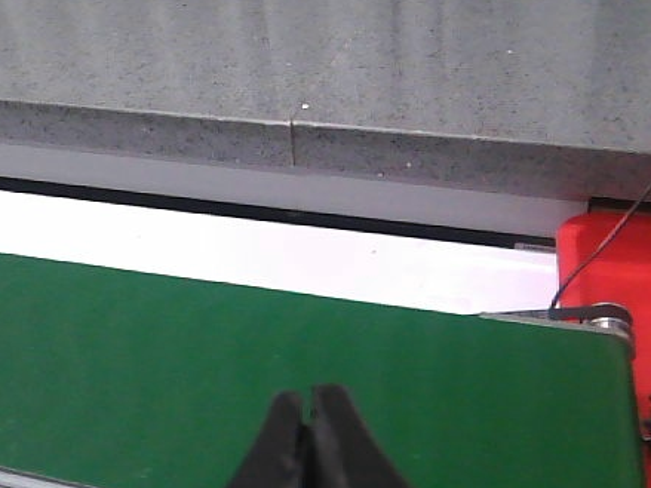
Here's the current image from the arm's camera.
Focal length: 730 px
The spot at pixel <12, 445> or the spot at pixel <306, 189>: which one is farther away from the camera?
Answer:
The spot at pixel <306, 189>.
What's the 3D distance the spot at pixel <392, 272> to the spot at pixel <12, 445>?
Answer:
29.8 centimetres.
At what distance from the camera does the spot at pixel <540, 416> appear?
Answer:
34.4 centimetres.
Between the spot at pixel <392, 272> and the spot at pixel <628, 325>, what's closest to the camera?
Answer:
The spot at pixel <628, 325>.
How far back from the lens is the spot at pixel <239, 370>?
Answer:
37.5 centimetres.
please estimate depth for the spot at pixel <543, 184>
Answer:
52.3 centimetres.
